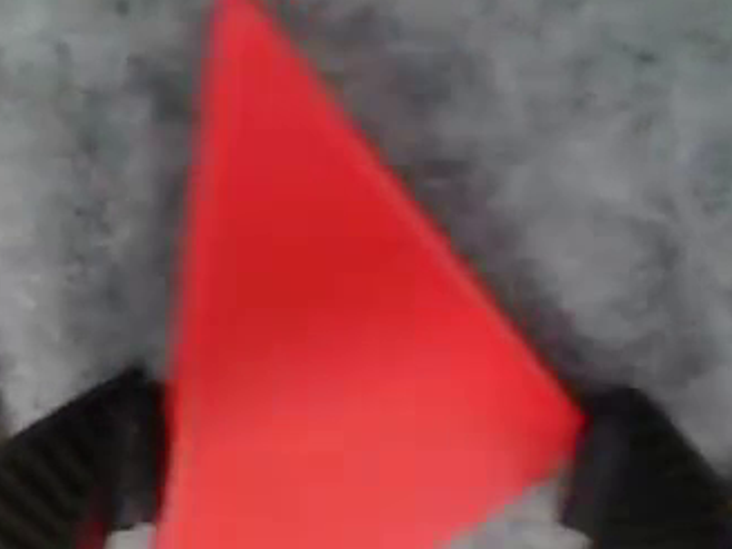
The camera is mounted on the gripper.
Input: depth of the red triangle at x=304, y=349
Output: ~10.5 cm
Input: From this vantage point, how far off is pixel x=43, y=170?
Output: ~9.5 cm
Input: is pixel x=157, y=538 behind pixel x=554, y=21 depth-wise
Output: yes
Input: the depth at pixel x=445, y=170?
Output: ~10.0 cm
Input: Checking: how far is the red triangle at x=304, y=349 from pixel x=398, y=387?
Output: ~1.2 cm
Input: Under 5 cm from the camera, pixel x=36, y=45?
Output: no
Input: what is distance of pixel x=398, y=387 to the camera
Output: ~11.1 cm
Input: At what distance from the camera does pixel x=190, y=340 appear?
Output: ~10.4 cm
